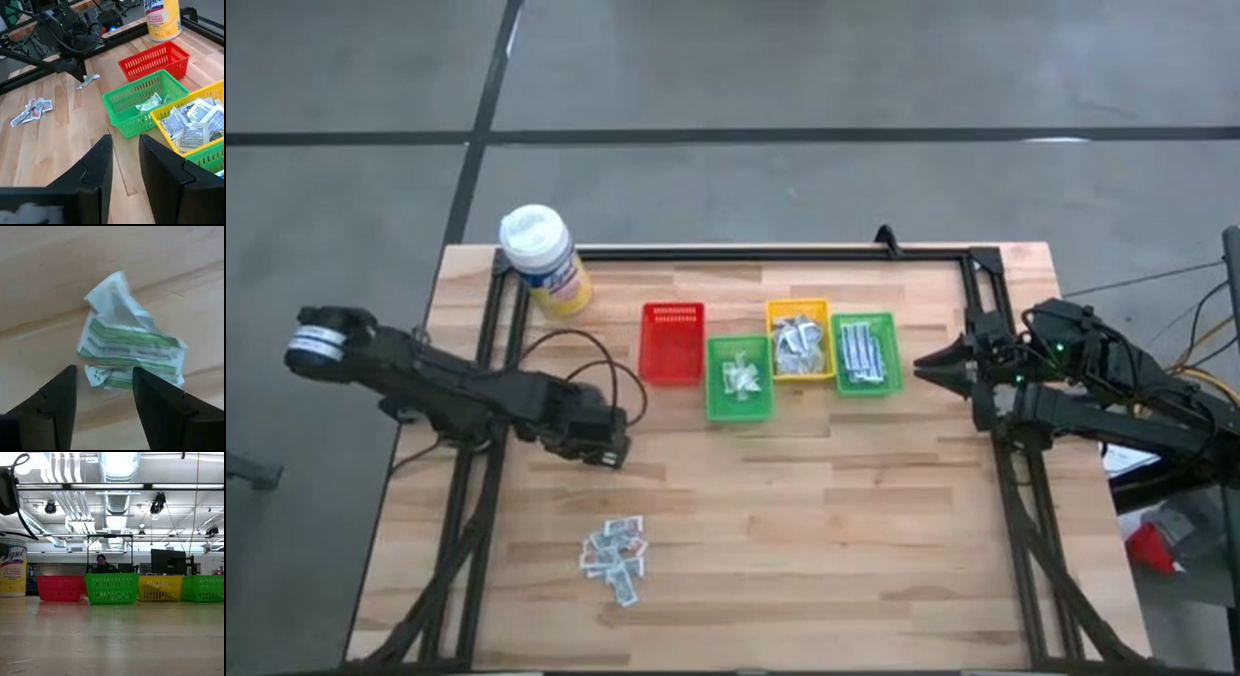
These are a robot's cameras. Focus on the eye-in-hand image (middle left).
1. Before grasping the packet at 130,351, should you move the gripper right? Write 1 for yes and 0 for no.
1
